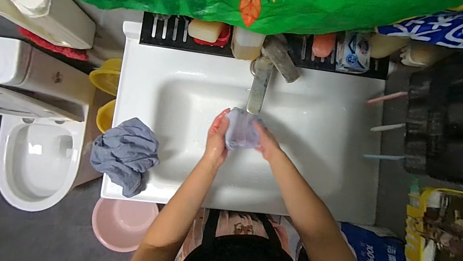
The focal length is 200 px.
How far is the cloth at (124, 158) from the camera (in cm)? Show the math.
Opposite edges: (94, 139), (145, 188)
Actual span ≈ 19.8 cm
Span in the image = √((145 − 94)² + (188 − 139)²) = 71 px
Distance = focal length × actual span ÷ span in the image = 200 × 19.8 ÷ 71 = 55.8 cm
